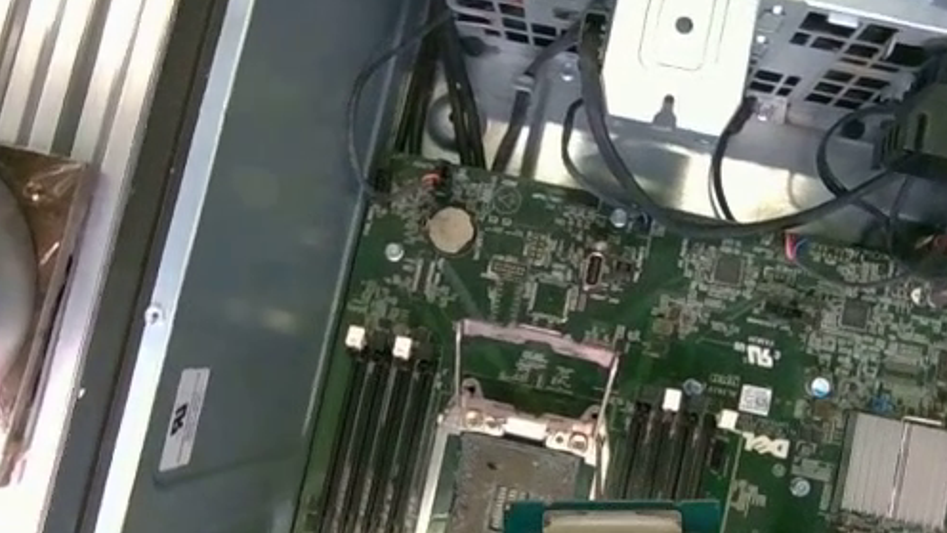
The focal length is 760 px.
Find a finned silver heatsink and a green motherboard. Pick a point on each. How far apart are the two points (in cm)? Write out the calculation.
Finned silver heatsink: at (900, 459), depth: about 31.7 cm
Green motherboard: at (848, 411), depth: about 32.7 cm
Gap across the image: about 2.6 cm
Depth gap = 32.7 - 31.7 = 1.0 cm
Straight-line distance = sqrt(gap across the image^2 + depth gap^2) = sqrt(2.6^2 + 1.0^2) = 2.8 cm
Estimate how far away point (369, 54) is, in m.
0.308
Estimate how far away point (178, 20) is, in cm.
19.0
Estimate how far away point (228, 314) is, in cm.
23.4
